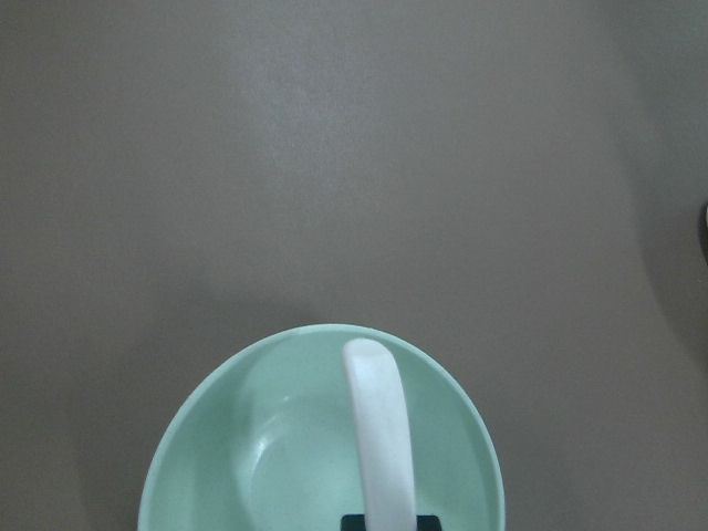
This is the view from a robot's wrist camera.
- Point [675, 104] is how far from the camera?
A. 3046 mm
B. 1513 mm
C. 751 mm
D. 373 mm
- D
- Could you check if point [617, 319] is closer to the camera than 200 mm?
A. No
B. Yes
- A
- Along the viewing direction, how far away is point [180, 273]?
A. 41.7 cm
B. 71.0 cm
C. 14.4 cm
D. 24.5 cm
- D
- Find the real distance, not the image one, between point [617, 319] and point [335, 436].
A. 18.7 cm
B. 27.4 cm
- A
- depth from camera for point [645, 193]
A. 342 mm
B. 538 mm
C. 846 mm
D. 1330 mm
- A
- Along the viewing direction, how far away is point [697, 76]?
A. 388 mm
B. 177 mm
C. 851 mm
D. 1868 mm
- A
